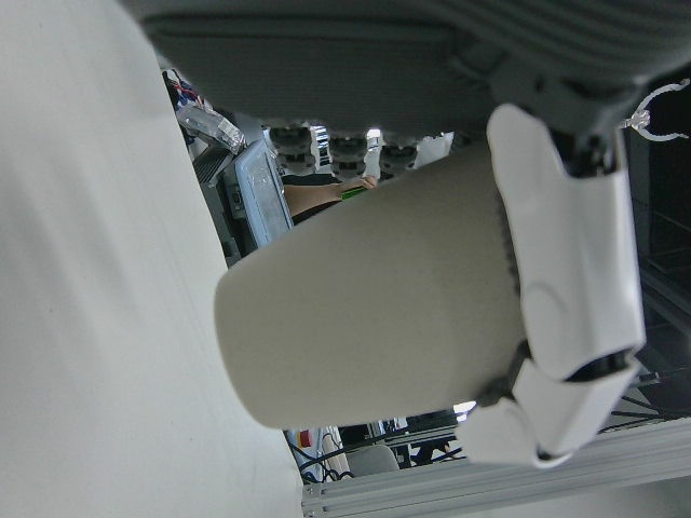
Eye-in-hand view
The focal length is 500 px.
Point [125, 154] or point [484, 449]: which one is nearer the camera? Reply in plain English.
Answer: That would be point [484, 449].
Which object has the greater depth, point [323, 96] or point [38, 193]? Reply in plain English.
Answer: That's point [38, 193].
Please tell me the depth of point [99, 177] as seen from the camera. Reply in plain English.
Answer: The depth is 12.9 inches.
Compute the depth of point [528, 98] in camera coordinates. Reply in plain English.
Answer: Its depth is about 2.8 inches.
